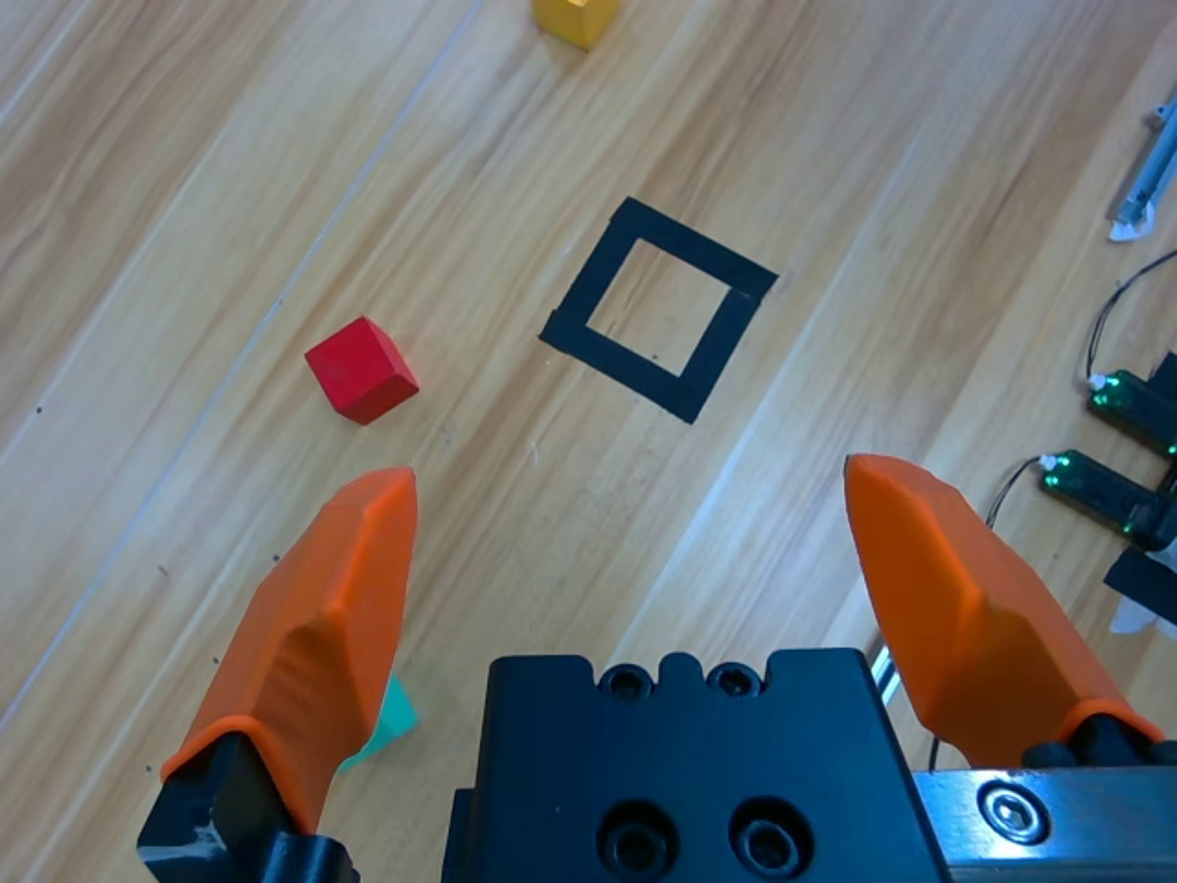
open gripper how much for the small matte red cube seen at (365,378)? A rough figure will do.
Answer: About 0.04 m, judging by the image.
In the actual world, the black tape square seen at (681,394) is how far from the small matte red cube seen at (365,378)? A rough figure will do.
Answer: 0.17 m
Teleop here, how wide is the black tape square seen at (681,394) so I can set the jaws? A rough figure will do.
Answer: I'd say 0.10 m.
